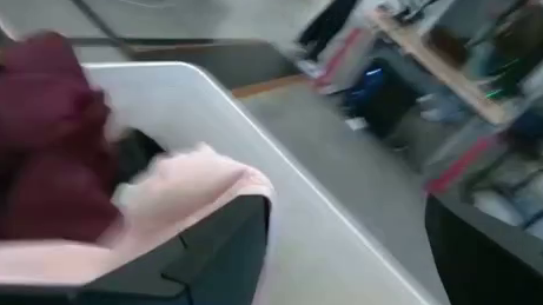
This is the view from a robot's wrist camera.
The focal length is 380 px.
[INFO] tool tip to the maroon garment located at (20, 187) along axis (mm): 123
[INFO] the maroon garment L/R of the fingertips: left
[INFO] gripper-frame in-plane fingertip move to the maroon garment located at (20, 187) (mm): left by 194, down by 54
